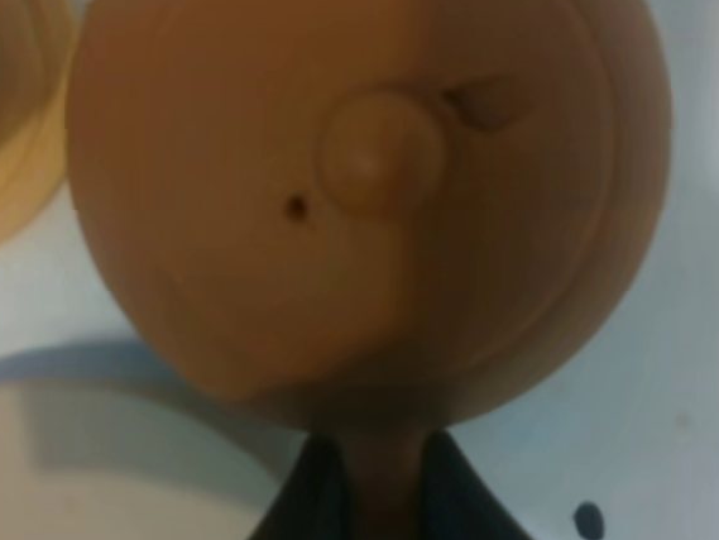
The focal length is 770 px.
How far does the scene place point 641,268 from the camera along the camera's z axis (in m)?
0.17

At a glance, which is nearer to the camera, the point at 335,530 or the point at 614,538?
the point at 335,530

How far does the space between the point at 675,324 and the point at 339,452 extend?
0.317 feet

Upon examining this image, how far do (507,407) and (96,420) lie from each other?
8.4 centimetres

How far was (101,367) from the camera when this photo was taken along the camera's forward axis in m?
0.15

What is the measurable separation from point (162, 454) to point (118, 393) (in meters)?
0.01

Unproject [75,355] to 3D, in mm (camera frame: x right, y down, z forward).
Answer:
(-55, 17, 149)

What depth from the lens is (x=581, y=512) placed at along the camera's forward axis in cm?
17.0

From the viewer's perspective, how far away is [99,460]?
148 mm

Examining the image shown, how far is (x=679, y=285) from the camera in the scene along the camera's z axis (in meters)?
0.17

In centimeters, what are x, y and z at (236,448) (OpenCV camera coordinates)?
(-2.4, 3.5, 15.1)

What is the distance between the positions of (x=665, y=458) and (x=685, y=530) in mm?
17

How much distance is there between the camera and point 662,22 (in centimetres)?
16.5

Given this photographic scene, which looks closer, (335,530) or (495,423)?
(335,530)

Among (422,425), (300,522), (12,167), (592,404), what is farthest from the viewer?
(592,404)

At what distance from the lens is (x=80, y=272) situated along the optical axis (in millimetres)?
149

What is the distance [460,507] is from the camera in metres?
0.09
